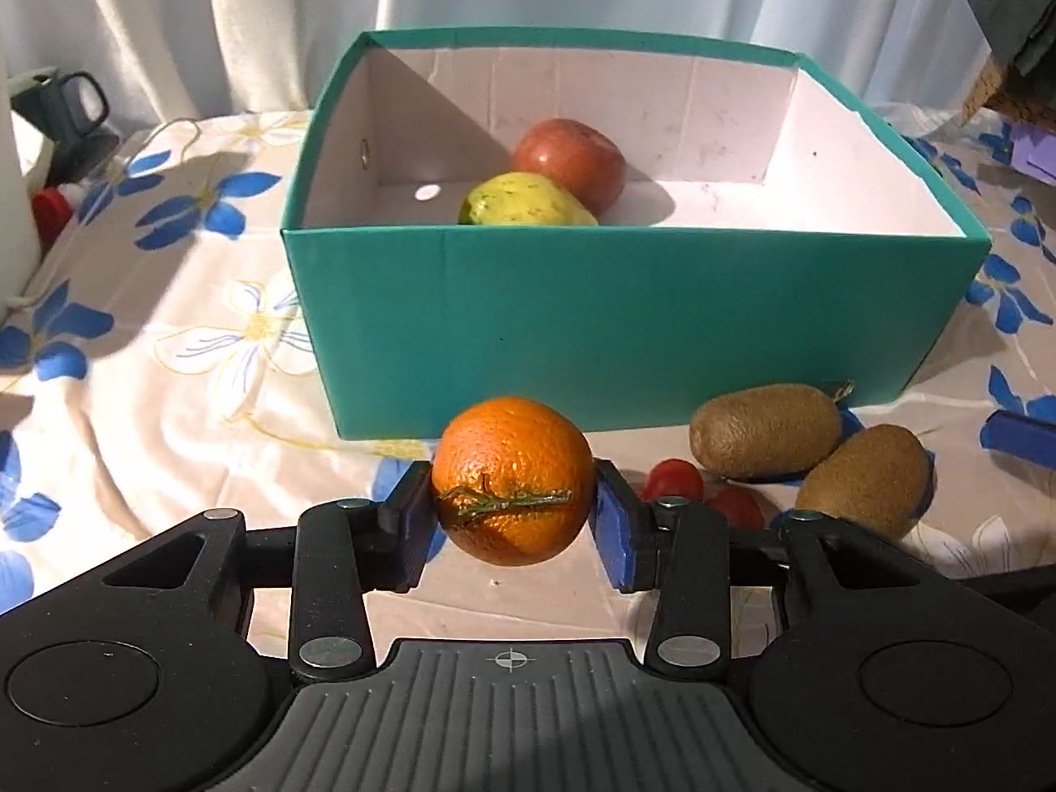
> Pulling the teal box at pixel 775,237 toward the side edge of the photo it's closest to: left or right?
Right
> If a portrait-mode effect kept the foreground crisp and blurred the background, which of the orange at pixel 514,465 or the red apple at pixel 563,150 would end up sharper?
The orange
> If a pan meant to centre the teal box at pixel 775,237 went the wrong way, which edge of the view would the teal box at pixel 775,237 drift toward, right or left?
Right
